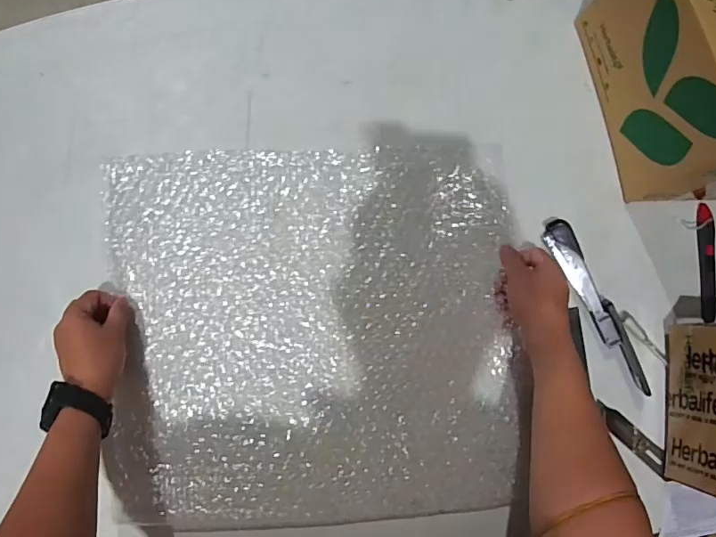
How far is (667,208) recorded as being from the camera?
647mm

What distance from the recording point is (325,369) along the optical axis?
543mm

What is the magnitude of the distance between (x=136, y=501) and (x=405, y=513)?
28.6 cm

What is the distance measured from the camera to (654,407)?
600 millimetres

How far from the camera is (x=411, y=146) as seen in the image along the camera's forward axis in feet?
1.989

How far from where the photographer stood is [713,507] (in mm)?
585

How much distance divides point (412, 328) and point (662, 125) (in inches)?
14.66

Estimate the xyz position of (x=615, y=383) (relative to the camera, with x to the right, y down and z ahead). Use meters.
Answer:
(0.311, 0.126, 0.595)

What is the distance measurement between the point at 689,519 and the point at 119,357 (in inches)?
28.78

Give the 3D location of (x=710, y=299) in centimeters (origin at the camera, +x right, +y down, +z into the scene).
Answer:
(48.0, 1.9, 63.5)

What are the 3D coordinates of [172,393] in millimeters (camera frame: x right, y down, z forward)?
(-187, 123, 519)

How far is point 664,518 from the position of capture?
1.906ft

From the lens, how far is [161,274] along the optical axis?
1.761 feet

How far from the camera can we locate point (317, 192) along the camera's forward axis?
0.572 metres

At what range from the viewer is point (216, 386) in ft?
1.722

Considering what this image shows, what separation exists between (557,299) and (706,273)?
0.321 meters

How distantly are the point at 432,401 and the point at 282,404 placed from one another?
15.5cm
